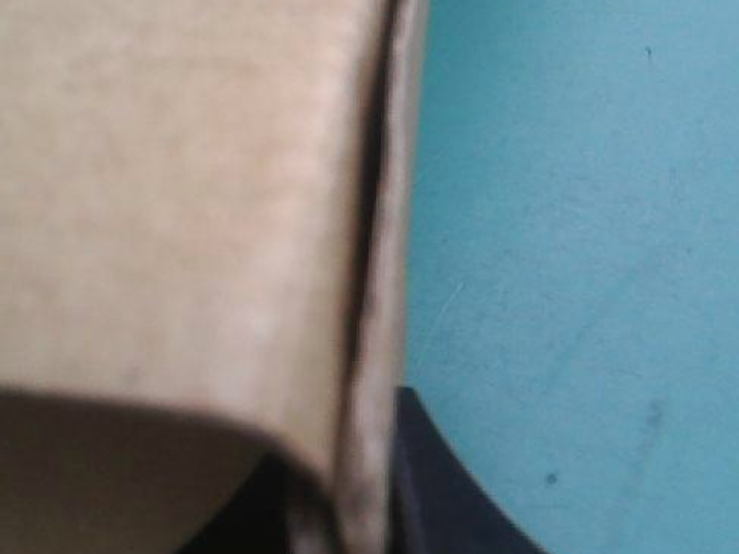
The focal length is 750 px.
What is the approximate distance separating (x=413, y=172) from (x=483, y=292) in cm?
5.3

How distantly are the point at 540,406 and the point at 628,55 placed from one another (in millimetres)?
141

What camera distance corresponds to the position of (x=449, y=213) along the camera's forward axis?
265 mm

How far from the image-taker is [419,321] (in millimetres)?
249

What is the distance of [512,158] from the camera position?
271 mm

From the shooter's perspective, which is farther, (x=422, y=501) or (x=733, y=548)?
(x=733, y=548)

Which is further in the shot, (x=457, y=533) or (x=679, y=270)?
(x=679, y=270)

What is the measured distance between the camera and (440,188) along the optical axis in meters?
0.27

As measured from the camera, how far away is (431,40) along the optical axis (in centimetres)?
29.7

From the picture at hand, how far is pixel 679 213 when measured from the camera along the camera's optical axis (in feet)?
0.84

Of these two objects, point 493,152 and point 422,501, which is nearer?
point 422,501

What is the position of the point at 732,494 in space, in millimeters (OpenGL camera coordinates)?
(101, -61, -217)

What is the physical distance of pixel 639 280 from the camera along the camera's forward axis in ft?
0.81

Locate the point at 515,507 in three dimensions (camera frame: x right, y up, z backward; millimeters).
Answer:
(42, -67, -223)

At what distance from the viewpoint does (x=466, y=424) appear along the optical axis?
0.23m

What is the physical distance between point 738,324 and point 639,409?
0.137ft

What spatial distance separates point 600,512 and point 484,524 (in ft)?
0.50

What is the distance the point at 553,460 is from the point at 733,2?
19.1 cm

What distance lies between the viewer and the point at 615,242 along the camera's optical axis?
25.3 cm

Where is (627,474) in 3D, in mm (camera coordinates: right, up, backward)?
(74, -57, -223)

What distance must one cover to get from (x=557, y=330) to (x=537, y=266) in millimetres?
23
